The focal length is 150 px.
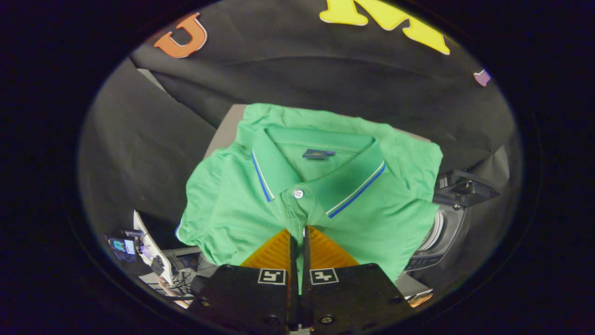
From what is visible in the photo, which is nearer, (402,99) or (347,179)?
(347,179)

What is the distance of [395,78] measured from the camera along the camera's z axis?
349 mm

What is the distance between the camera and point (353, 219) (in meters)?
0.153

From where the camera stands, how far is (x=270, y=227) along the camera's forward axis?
0.159 m

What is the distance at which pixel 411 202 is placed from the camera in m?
0.149

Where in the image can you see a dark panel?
(441, 237)

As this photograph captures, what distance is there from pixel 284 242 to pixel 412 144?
8.47 inches

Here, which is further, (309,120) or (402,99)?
(402,99)

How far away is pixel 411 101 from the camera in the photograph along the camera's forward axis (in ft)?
1.471

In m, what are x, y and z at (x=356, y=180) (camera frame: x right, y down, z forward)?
(0.062, 0.014, 0.162)

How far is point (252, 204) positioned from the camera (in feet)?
0.559

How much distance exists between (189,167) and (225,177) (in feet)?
2.826

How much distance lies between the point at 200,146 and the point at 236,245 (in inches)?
34.85

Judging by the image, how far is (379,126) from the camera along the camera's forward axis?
186 mm

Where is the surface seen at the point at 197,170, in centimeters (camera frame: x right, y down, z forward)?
(-17.1, 0.2, 20.2)

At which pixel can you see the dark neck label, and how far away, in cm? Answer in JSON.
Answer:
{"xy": [319, 153], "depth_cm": 18.0}

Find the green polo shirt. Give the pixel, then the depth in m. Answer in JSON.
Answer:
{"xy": [316, 195], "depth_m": 0.160}

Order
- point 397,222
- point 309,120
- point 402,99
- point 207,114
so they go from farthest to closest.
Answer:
1. point 207,114
2. point 402,99
3. point 309,120
4. point 397,222

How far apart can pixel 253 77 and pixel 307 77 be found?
8.87 inches

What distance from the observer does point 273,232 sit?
0.505 ft
